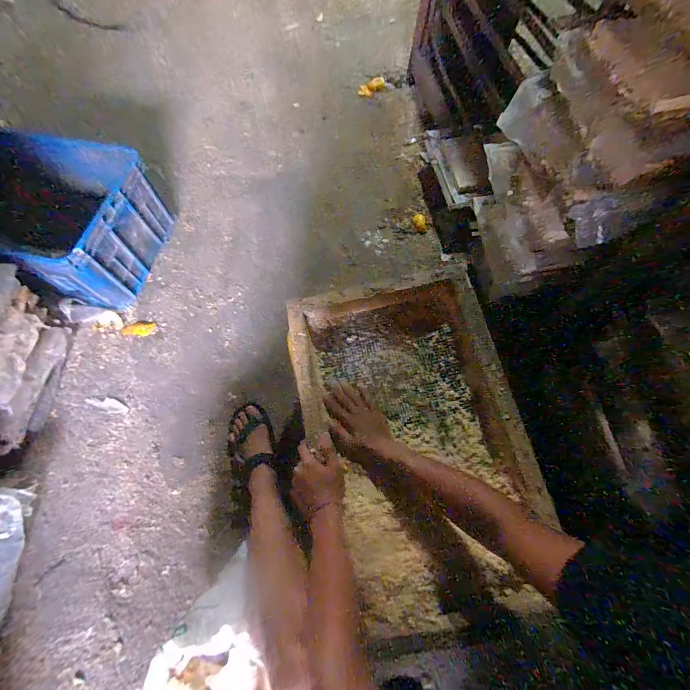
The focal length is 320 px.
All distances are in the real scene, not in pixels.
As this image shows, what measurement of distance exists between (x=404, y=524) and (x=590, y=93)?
2.652 feet

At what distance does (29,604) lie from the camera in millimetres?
700

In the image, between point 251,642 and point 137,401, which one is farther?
point 137,401

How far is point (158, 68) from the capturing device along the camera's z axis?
142.7 cm

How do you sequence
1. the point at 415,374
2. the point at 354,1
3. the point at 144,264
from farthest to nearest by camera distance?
the point at 354,1
the point at 144,264
the point at 415,374

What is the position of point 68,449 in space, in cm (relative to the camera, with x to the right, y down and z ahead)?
(-71.5, 27.1, 83.9)

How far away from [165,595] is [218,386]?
485 mm

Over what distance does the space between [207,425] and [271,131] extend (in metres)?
1.209

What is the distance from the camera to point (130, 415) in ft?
2.886

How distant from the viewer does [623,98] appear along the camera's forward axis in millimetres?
501

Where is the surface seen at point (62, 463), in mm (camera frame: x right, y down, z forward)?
(-721, 302, 828)

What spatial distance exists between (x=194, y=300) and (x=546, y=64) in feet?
3.356

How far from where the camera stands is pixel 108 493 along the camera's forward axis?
2.643 ft

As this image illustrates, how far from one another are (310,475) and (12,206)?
97.8 cm

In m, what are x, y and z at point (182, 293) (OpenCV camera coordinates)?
(-0.515, -0.163, 1.028)

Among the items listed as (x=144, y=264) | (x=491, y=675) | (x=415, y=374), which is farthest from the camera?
(x=144, y=264)

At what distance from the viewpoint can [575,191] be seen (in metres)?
0.617

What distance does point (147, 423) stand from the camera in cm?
87.7

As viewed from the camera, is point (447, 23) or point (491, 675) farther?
point (447, 23)

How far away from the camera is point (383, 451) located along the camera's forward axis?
0.647 metres

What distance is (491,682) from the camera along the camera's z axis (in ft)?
1.441

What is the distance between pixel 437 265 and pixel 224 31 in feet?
5.362

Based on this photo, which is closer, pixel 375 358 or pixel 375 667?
pixel 375 667
